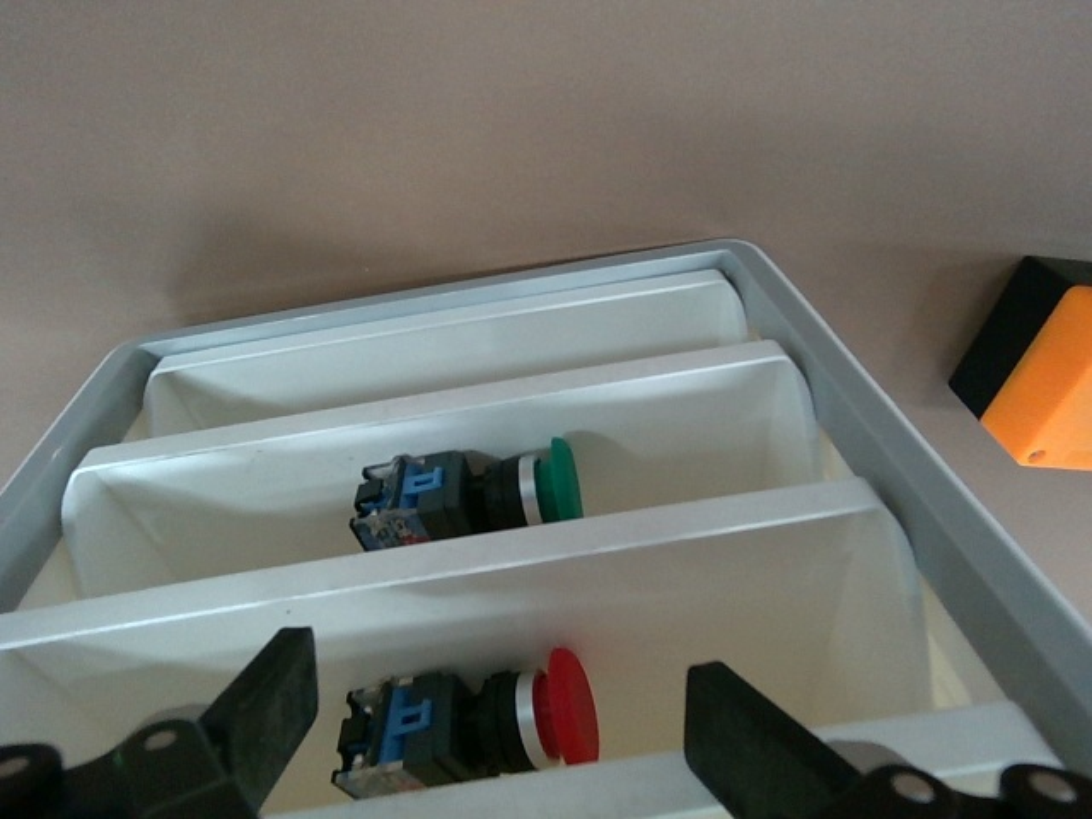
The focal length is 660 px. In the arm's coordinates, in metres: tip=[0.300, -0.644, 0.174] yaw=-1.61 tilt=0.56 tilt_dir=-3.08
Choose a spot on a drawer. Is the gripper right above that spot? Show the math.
Drawer: pixel (512, 589)
Going straight down, the gripper lands at: (508, 585)
Gap right in the image ≈ 0.001 m
Gap up in the image ≈ -0.002 m
Image right, in the arm's axes = (cos(yaw), sin(yaw)) = (cos(-1.61), sin(-1.61)) = (-0.039, -0.999)
Image up, in the arm's axes = (-sin(yaw), cos(yaw)) = (0.999, -0.039)
Move = gap right × image right + gap up × image up = 0.001 × (-0.039, -0.999) + (-0.002) × (0.999, -0.039) = (-0.002, -0.001) m
New position = tip + move = (0.300, -0.644) + (-0.002, -0.001) = (0.298, -0.645) m
Distance to move = √((-0.002)² + (-0.001)²) = 0.002 m
Lined up (within 0.02 m)? 0.002 < 0.02, so yes
